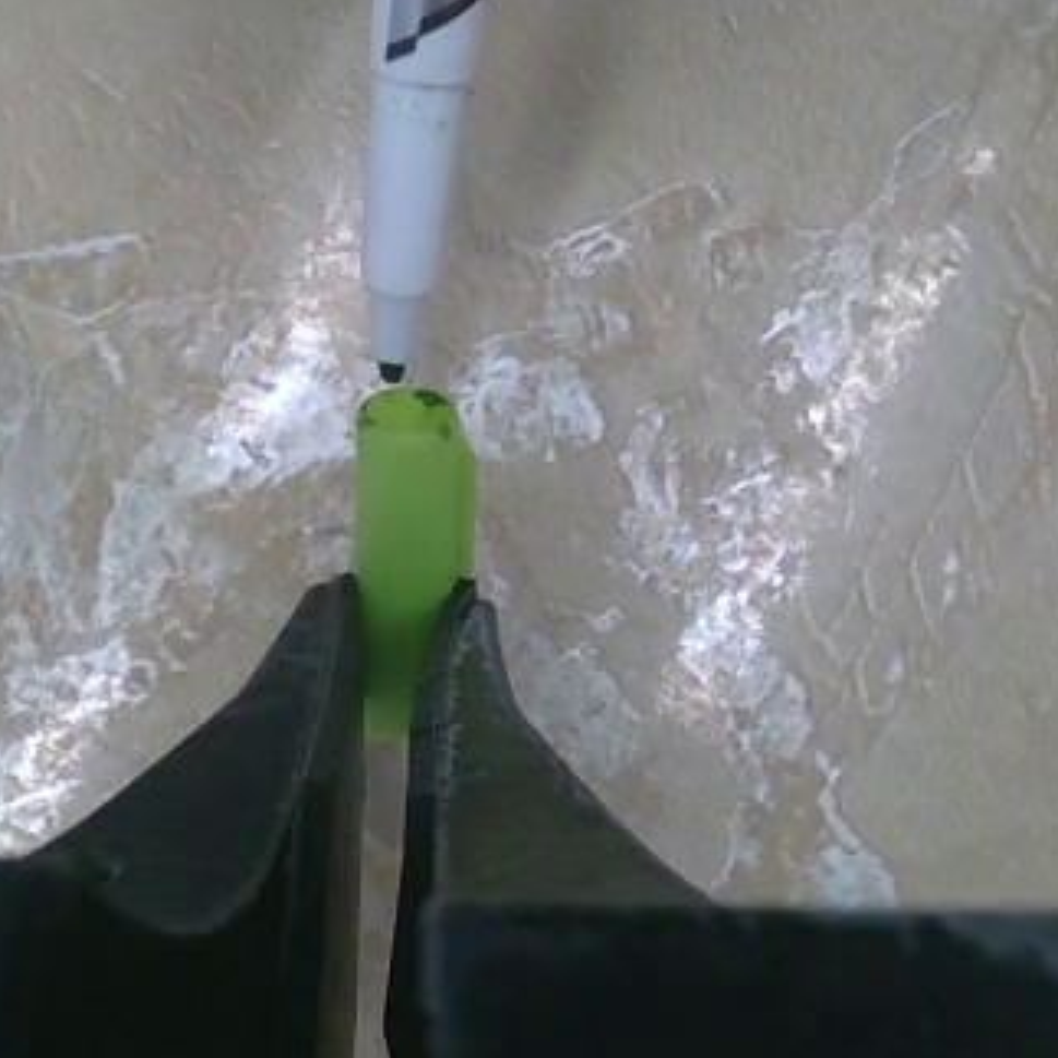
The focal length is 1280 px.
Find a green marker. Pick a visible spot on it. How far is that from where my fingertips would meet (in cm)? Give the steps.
Where the fingertips would meet: at (399, 631), depth: about 14.8 cm
Green marker: at (417, 466), depth: about 13.4 cm
Forward = object depth - fingertip depth = 13.4 - 14.8 = -1.4 cm
Right of the fingertips: about 0.3 cm
Down from the fingertips: about -2.0 cm
Total distance = sqrt(forward^2 + right^2 + down^2) = sqrt((-1.4)^2 + 0.3^2 + (-2.0)^2) = 2.5 cm
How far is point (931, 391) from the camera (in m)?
0.178
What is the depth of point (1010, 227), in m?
0.180
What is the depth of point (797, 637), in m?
0.176
